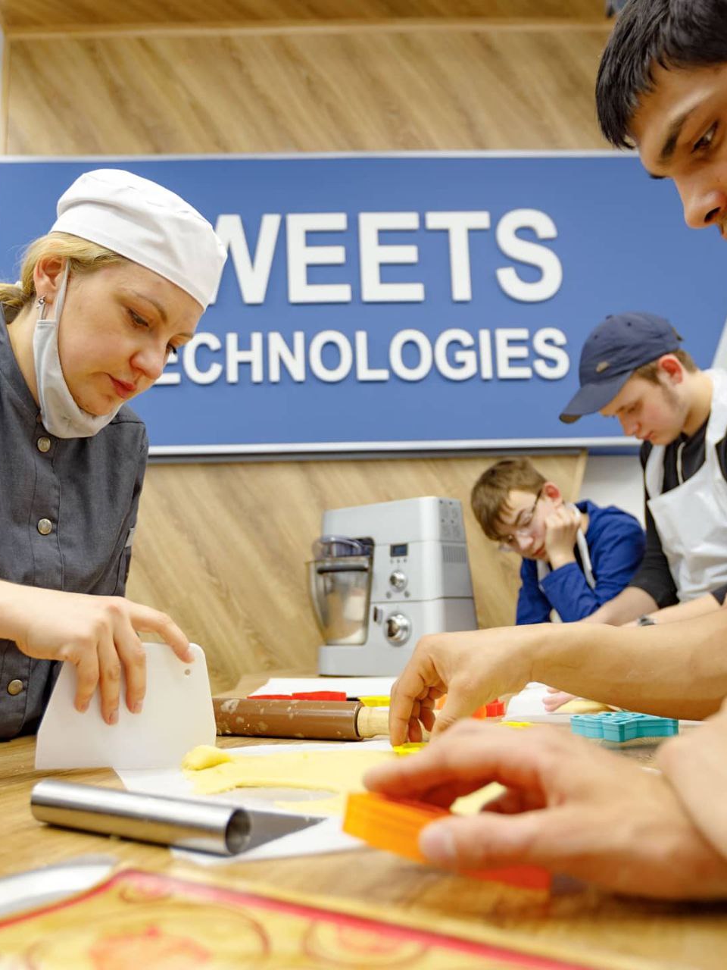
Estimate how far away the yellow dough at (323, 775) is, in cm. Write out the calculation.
Edges: (193, 789), (497, 785)
Real size across the line of sight ≈ 25.2 cm
Apparent size = √((497 − 193)² + (789 − 785)²) = 304 px
Focal length ≈ 860 px
Depth = focal length × real size / apparent size = 860 × 25.2 / 304 = 71.3 cm
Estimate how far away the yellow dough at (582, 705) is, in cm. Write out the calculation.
Edges: (555, 710), (614, 707)
Real size across the line of sight ≈ 8.2 cm
Apparent size = √((614 − 555)² + (710 − 707)²) = 59 px
Depth = focal length × real size / apparent size = 860 × 8.2 / 59 = 119.5 cm
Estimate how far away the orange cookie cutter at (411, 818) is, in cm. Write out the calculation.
Edges: (342, 821), (550, 877)
Real size across the line of sight ≈ 11.1 cm
Apparent size = √((550 − 342)² + (877 − 821)²) = 215 px
Depth = focal length × real size / apparent size = 860 × 11.1 / 215 = 44.4 cm
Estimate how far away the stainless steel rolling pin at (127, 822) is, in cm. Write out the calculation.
Edges: (29, 800), (250, 835)
Real size across the line of sight ≈ 12.7 cm
Apparent size = √((250 − 29)² + (835 − 800)²) = 224 px
Depth = focal length × real size / apparent size = 860 × 12.7 / 224 = 48.8 cm
